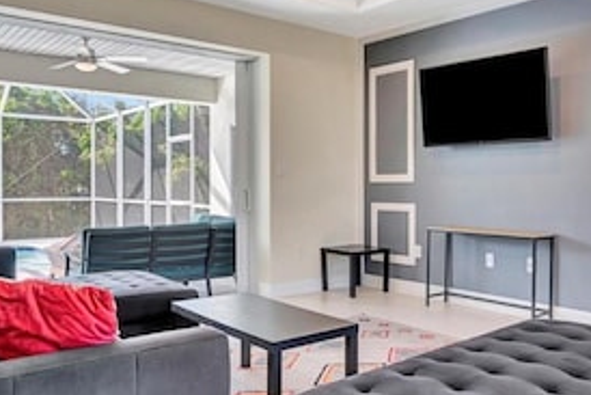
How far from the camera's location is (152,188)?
9.68m

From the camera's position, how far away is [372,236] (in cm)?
630

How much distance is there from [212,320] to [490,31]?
3.64m

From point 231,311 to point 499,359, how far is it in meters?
1.48

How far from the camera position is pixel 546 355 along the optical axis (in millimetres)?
2219

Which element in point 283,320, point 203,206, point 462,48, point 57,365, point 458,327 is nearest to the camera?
point 57,365

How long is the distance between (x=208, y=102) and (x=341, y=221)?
3.84 metres

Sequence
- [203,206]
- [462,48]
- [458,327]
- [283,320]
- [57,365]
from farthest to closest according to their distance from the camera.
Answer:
1. [203,206]
2. [462,48]
3. [458,327]
4. [283,320]
5. [57,365]

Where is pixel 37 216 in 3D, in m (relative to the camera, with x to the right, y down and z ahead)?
(-4.09, 0.30, 9.75)

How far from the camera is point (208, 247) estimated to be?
5.92 meters

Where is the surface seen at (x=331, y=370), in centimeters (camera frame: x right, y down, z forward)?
(23, 103, 353)

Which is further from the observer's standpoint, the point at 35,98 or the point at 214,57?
the point at 35,98

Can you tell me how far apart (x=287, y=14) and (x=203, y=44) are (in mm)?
833

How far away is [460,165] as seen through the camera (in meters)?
5.36

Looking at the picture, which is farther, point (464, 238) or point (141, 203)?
point (141, 203)

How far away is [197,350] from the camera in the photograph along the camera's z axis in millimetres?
1763

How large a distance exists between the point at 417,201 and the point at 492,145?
1017mm

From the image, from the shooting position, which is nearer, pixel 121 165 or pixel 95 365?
pixel 95 365

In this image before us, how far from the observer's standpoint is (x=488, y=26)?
5087 mm

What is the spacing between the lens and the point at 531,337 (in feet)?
8.12

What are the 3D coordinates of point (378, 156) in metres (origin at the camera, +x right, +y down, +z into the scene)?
(0.91, -0.44, 6.21)

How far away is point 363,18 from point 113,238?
301 centimetres

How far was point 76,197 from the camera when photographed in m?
10.2
